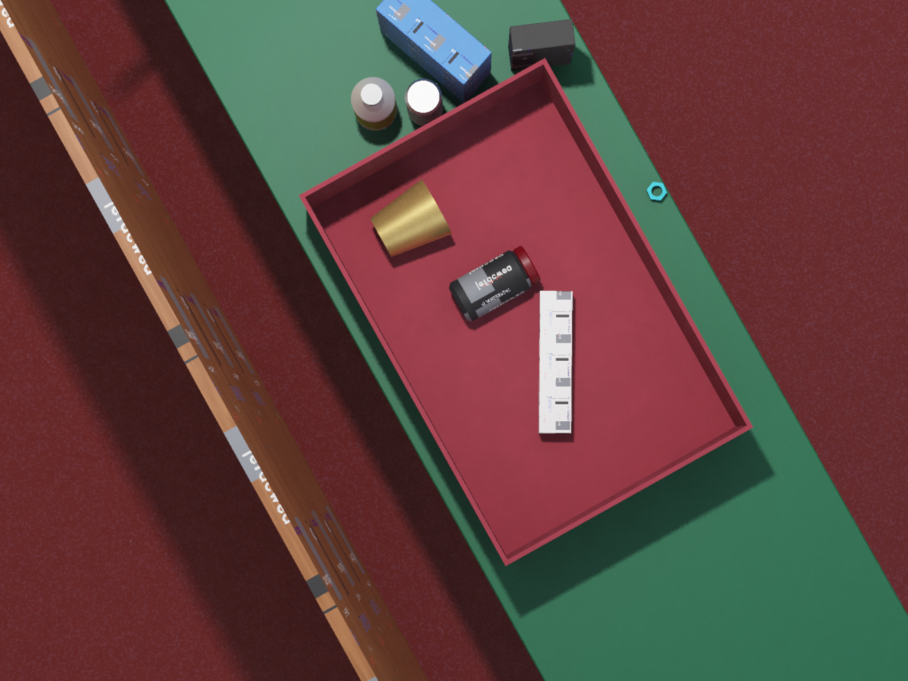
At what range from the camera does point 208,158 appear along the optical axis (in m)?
4.69

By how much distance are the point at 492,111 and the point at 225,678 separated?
1230mm

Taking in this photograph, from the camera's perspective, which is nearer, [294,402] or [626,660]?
[626,660]

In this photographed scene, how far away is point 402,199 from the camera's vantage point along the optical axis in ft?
12.79

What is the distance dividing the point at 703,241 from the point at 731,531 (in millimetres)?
853

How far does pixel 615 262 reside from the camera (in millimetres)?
3965

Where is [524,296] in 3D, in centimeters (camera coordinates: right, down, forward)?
(10.4, -6.5, 396.4)

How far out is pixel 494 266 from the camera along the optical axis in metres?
3.91

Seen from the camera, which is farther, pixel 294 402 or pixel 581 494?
pixel 294 402

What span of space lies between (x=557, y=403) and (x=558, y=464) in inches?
3.74

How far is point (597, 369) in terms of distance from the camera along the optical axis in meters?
3.96

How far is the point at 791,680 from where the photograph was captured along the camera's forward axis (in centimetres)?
394.1

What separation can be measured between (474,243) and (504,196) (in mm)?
83

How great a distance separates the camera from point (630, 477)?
395.2cm

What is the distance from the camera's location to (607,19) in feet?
15.39

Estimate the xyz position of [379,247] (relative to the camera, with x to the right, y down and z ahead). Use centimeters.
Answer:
(-10.9, -13.7, 396.9)
